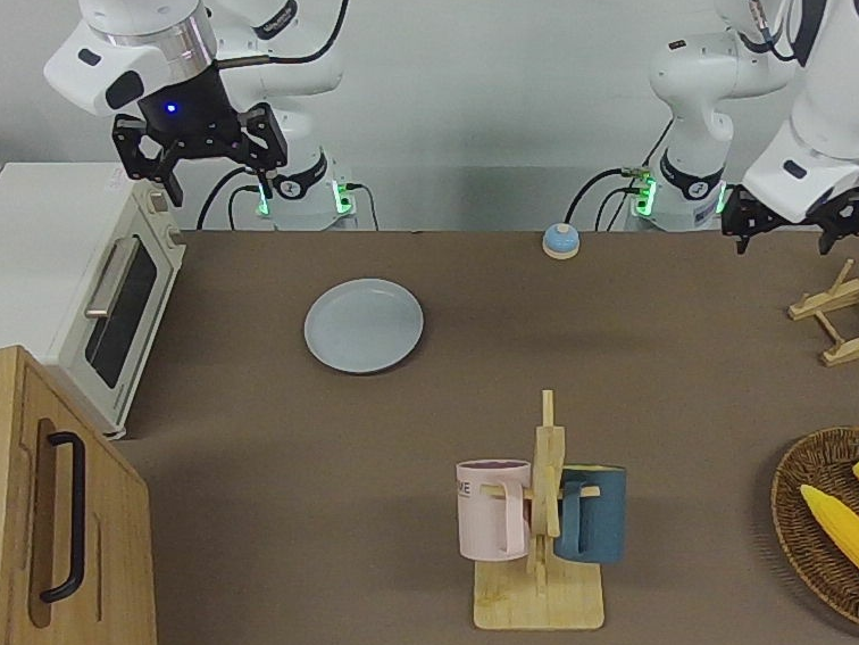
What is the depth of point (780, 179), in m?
0.617
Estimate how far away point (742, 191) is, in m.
0.724
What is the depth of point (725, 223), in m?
0.769
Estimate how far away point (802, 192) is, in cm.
60.9
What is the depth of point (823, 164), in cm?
60.7
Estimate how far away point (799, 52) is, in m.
0.593
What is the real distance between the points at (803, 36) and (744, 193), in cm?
17.5
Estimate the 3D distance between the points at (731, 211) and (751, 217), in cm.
3.8
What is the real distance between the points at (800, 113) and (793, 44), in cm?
5.8
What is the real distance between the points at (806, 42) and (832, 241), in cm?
25.9
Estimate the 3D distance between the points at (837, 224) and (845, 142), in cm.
18.3
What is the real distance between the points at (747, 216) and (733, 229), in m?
0.027
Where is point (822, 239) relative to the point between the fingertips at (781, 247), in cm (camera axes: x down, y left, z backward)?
-0.7, -4.1, 1.5
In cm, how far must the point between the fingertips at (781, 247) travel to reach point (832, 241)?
5.6
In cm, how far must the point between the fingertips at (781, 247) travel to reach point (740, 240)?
5.8
